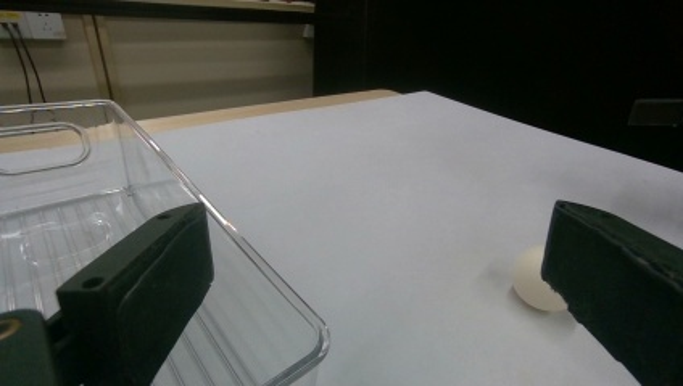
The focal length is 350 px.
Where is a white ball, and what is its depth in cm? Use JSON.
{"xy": [533, 291], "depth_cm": 20.6}
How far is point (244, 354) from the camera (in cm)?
17.2
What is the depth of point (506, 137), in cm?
50.2
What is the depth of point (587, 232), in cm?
7.0
